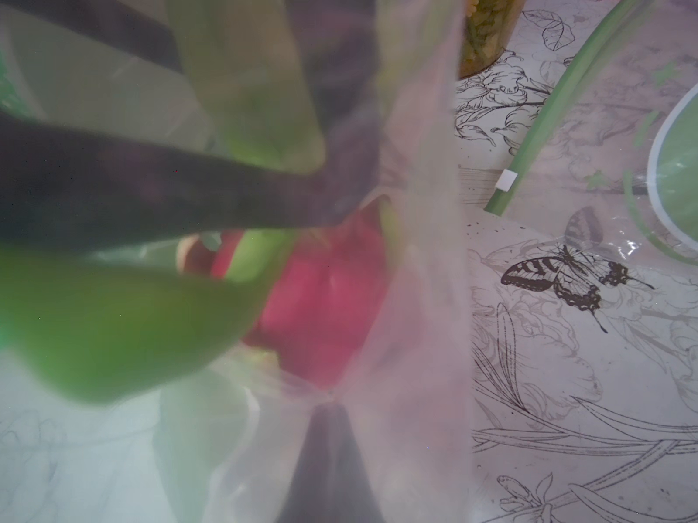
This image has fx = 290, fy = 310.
I'm wondering how far the spot at (664, 334) is from the spot at (549, 292). [cm] 6.6 centimetres
Distance, the spot at (506, 122) to the spot at (473, 350)? [cm] 19.5 centimetres
Does the camera see the spot at (545, 21) at a greater distance than the spot at (664, 334)? Yes
Please tell me whether the spot at (506, 122) or the spot at (549, 292) is farther from the camera. The spot at (506, 122)
What's the as-the-crow-flies distance from the spot at (545, 21) to the spot at (20, 471)? [cm] 59.8 centimetres
Less than 14 centimetres from the camera: is that where the spot at (473, 350) is? No
How far does the spot at (481, 248) lie from the point of view of this shot? [cm] 23.4 centimetres
